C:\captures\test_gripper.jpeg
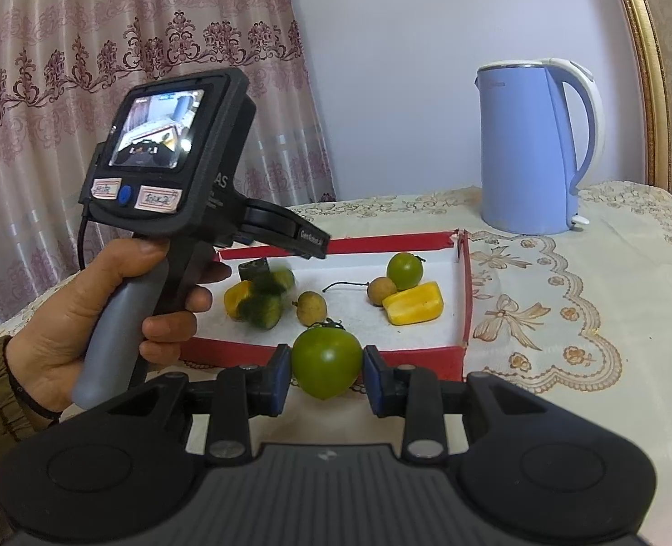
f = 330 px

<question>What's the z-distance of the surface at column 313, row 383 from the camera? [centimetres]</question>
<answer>Roughly 13.4 cm.</answer>
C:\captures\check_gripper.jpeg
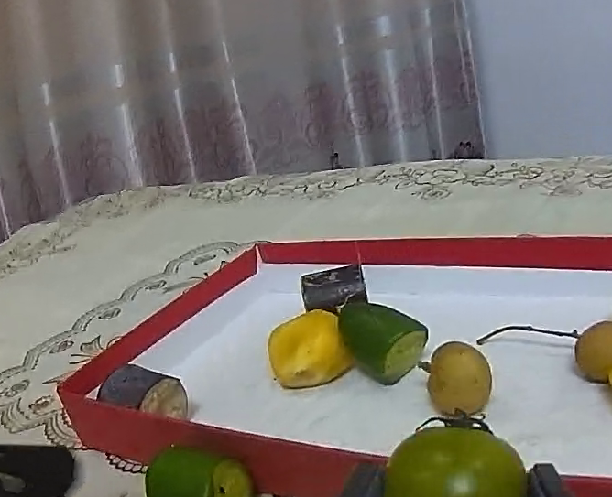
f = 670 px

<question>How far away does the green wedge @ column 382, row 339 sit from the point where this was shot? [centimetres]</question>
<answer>Roughly 30.4 cm.</answer>
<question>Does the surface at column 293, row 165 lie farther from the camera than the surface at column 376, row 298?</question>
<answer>Yes.</answer>
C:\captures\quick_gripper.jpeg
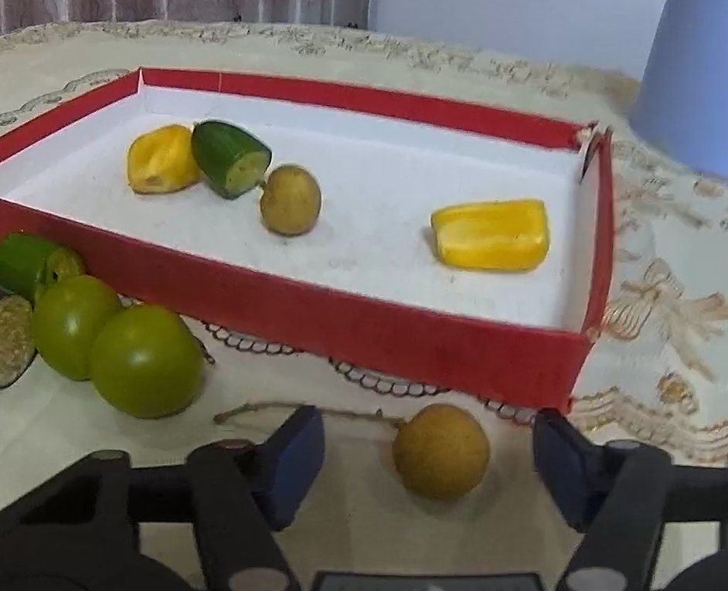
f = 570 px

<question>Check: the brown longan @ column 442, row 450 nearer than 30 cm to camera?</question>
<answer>Yes.</answer>
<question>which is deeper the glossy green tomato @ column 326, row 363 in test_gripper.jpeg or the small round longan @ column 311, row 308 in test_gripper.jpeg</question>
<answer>The small round longan.</answer>
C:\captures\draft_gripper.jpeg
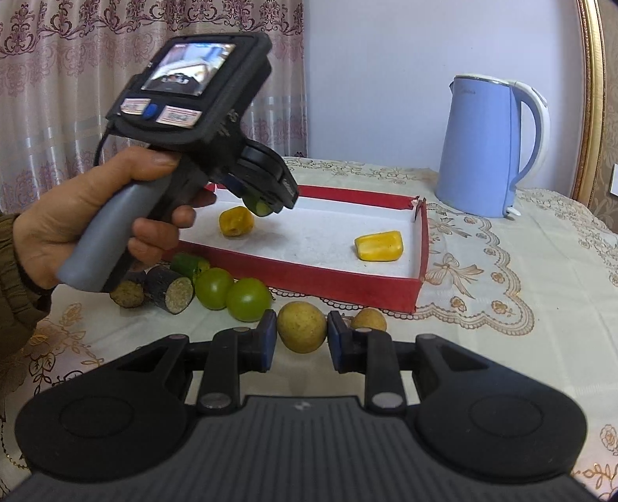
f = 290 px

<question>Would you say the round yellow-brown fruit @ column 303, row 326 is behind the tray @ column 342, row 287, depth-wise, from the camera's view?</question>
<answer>No.</answer>
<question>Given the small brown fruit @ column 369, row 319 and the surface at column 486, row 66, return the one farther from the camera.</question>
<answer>The surface at column 486, row 66.</answer>
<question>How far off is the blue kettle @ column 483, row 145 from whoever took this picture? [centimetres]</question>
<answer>Roughly 38.3 cm.</answer>
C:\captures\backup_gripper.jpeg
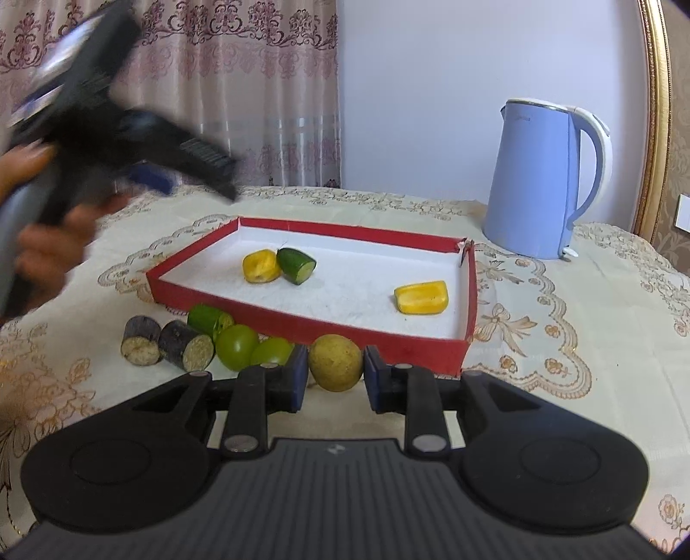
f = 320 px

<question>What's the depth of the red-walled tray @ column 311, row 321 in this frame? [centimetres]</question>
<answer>Roughly 23.7 cm.</answer>
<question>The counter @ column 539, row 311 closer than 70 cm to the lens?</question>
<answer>Yes.</answer>
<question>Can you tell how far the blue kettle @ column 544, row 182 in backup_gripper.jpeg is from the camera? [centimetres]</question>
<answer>Roughly 37.2 cm.</answer>
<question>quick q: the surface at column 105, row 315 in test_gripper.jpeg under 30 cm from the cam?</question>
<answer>Yes.</answer>
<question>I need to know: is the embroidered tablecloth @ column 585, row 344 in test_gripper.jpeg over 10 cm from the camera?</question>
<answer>Yes.</answer>
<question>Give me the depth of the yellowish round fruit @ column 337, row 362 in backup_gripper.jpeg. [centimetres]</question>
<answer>Roughly 13.1 cm.</answer>
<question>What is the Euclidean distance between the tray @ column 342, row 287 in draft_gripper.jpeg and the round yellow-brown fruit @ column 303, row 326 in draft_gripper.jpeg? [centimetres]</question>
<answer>Roughly 11.0 cm.</answer>
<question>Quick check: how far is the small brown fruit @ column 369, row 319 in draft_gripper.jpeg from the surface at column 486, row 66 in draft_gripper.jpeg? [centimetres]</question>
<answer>Roughly 117.3 cm.</answer>
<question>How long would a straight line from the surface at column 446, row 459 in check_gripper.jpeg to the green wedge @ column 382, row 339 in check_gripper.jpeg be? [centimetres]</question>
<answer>Roughly 17.4 cm.</answer>
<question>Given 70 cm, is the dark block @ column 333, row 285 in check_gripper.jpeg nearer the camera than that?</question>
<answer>Yes.</answer>
